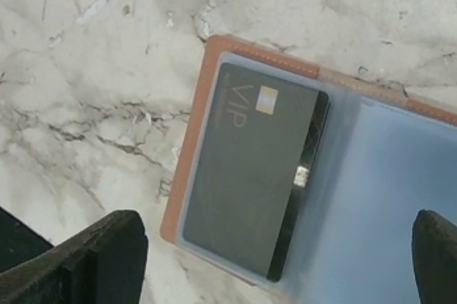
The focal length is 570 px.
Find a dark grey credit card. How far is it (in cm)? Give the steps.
Location: (267, 114)
Edge pixels: (226, 259), (276, 77)
Size in pixels = √((276 − 226)² + (259 − 77)²) = 189 px
True size ≈ 8.5 cm
Distance = focal length × true size ÷ size in pixels = 570 × 8.5 ÷ 189 = 25.6 cm
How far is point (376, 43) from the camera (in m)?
0.230
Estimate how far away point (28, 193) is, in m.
0.345
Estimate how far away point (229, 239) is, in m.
0.257
